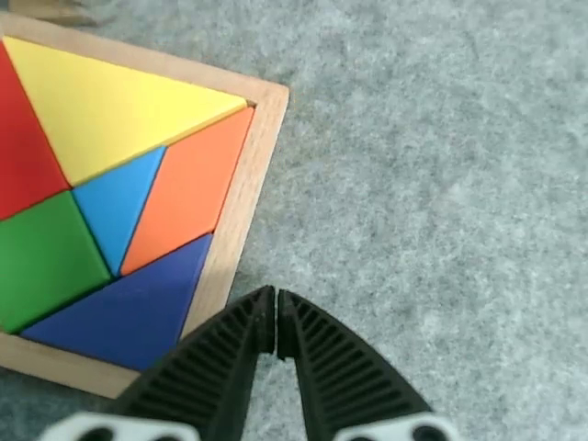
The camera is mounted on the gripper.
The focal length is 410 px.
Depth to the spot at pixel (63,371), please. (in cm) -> 12.9
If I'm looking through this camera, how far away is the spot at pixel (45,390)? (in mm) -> 132
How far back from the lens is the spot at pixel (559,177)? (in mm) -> 162
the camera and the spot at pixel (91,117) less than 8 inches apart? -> yes
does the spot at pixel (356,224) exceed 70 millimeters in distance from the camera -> yes
